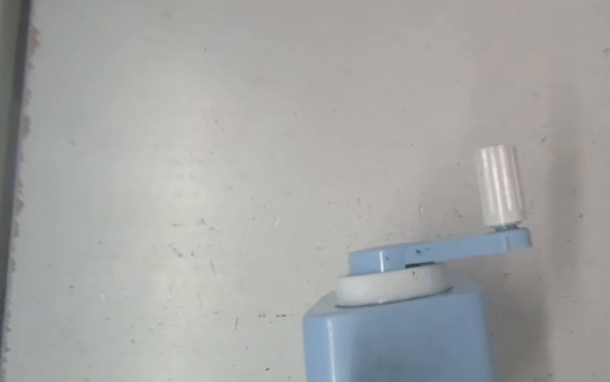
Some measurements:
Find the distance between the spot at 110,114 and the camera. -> Approximately 0.235 meters
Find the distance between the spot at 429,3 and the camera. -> Approximately 0.226 meters
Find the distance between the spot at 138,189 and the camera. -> Approximately 0.233 meters
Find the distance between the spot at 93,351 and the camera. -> Approximately 0.232 meters
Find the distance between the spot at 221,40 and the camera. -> Approximately 0.233 meters
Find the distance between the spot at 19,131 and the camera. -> Approximately 0.239 meters
